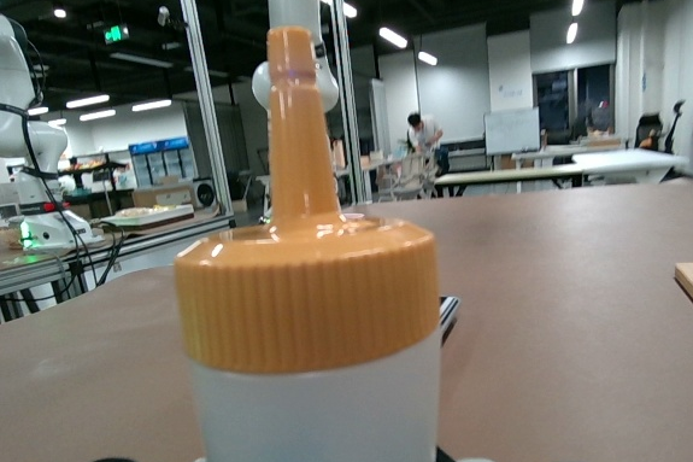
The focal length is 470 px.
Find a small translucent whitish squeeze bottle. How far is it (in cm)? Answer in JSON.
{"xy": [309, 310], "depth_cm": 7.5}
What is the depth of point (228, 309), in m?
0.076
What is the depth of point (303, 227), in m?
0.091
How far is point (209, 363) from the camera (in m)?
0.080
